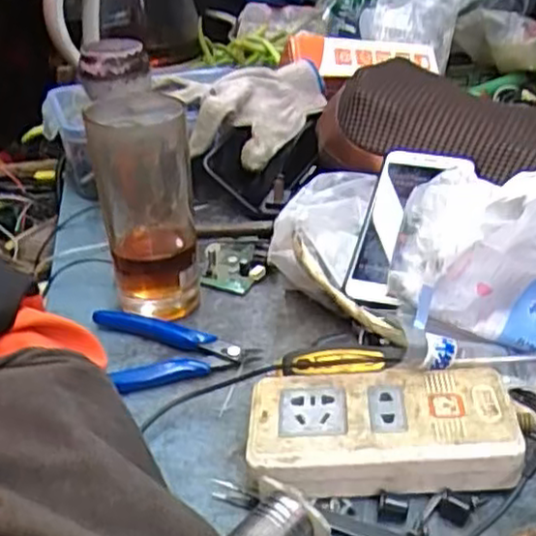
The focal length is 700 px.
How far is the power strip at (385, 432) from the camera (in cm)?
39.3
